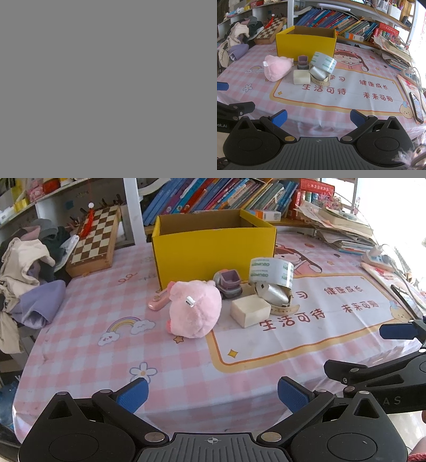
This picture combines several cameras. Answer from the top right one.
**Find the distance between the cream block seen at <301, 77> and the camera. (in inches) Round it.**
About 11 in

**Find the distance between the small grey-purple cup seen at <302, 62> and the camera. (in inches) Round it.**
About 13 in

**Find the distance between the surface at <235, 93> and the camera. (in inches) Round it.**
About 10 in

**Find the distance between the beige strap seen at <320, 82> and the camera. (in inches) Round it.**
About 12 in

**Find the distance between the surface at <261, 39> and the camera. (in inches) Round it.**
About 20 in

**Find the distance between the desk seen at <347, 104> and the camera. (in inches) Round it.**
About 10 in

